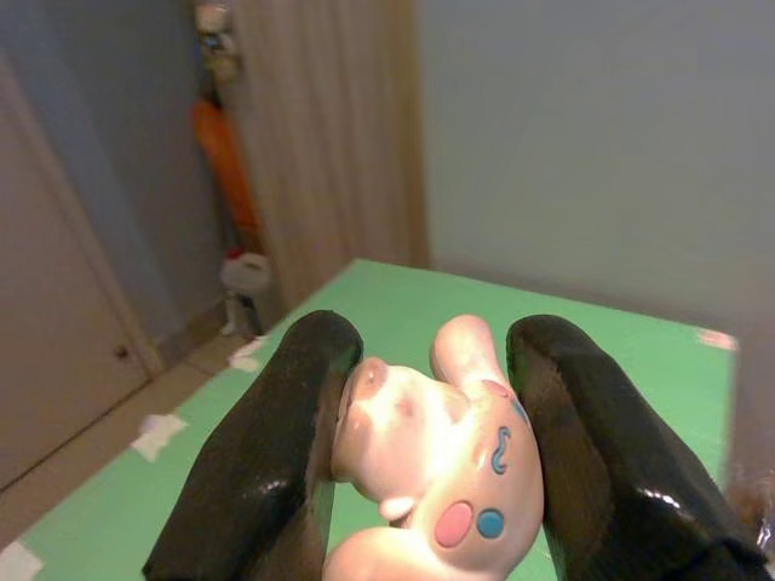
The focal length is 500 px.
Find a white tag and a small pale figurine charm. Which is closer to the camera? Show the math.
White tag: pixel (158, 429), depth ≈ 48.0 cm
Small pale figurine charm: pixel (442, 450), depth ≈ 7.5 cm
Comparison: 7.5 < 48.0
Closer to the camera: small pale figurine charm
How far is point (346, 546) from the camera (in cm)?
7.2
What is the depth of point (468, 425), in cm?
7.7
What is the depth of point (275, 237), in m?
1.02
